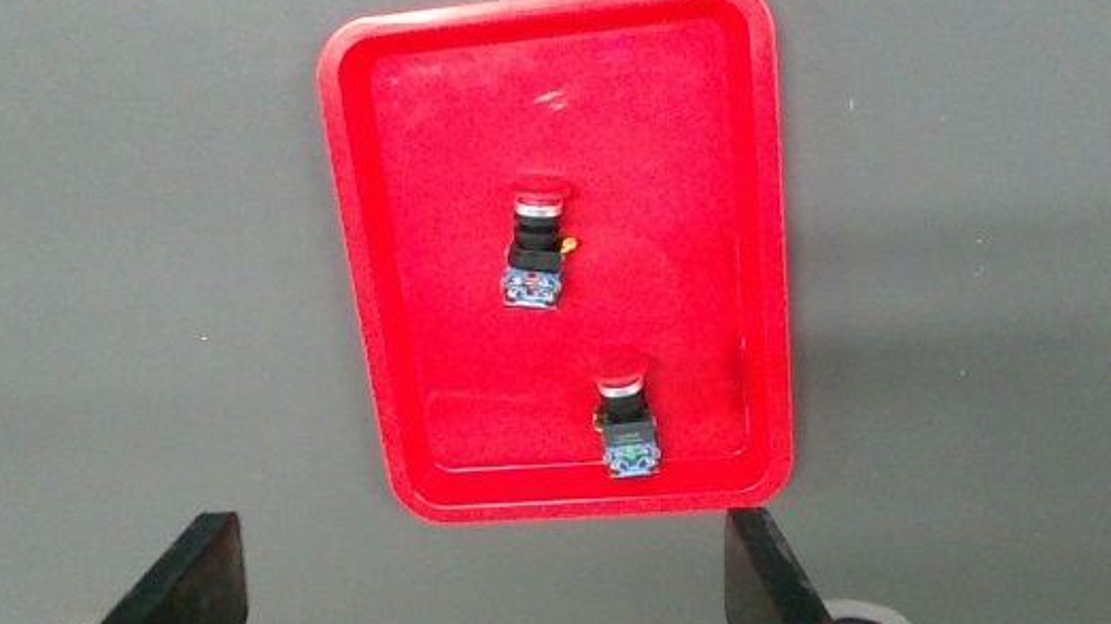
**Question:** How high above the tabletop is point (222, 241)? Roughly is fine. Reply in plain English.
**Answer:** Point (222, 241) is 0.00 metres above the tabletop.

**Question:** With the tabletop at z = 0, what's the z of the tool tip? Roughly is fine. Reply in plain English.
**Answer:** The fingertips are 0.37 metres off the tabletop.

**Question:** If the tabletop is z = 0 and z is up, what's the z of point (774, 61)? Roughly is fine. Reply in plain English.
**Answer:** Measured up from the tabletop, point (774, 61) is at 0.02 metres.

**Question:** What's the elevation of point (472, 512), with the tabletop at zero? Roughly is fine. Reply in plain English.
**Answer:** Relative to the tabletop, the height of point (472, 512) is 0.02 metres.

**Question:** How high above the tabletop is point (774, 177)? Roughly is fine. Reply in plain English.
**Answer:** Measured up from the tabletop, point (774, 177) is at 0.02 metres.

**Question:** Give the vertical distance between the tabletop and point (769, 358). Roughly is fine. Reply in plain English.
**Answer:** Relative to the tabletop, the height of point (769, 358) is 0.02 metres.

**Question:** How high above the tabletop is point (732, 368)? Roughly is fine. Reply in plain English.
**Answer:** Relative to the tabletop, the height of point (732, 368) is 0.00 metres.

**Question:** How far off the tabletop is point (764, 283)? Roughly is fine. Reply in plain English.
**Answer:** Measured up from the tabletop, point (764, 283) is at 0.02 metres.

